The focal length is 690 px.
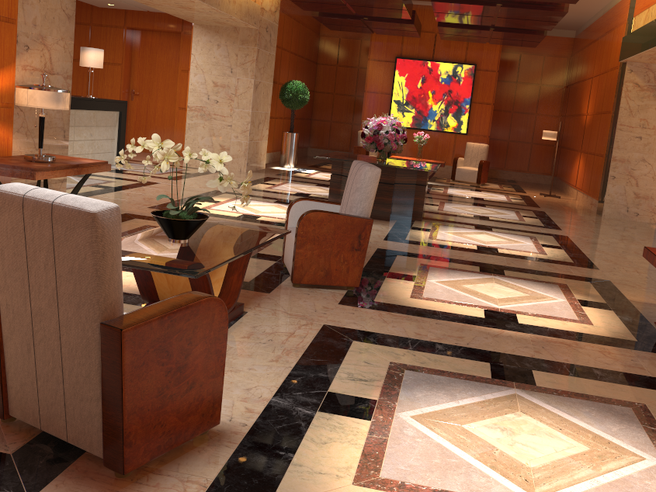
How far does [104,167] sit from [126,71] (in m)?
8.97

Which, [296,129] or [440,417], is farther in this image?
[296,129]

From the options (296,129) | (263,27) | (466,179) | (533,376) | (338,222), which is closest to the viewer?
(533,376)

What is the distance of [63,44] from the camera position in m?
7.40

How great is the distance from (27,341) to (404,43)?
15.6 meters

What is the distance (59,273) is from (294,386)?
142 centimetres

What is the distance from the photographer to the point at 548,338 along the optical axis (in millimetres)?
4592

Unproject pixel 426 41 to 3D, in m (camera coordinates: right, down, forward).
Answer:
(2.44, -5.06, 16.76)

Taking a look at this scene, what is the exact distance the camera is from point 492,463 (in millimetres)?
2820

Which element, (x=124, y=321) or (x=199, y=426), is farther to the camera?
(x=199, y=426)

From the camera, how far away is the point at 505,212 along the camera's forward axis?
1138 cm

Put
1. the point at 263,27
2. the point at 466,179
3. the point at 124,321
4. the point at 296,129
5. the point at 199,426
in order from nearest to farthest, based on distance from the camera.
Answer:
the point at 124,321, the point at 199,426, the point at 263,27, the point at 466,179, the point at 296,129

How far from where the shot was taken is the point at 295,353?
3826mm

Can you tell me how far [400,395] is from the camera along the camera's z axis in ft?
11.2

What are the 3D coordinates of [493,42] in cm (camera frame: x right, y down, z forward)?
(375, -461, 1533)

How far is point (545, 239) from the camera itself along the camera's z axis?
8.89 meters

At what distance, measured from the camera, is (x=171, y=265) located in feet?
11.3

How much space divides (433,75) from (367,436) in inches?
588

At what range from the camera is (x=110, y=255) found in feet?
7.37

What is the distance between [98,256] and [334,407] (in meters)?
1.42

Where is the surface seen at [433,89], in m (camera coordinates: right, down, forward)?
(2.62, -3.88, 16.86)

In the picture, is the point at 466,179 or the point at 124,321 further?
the point at 466,179

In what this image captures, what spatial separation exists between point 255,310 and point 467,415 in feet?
5.71
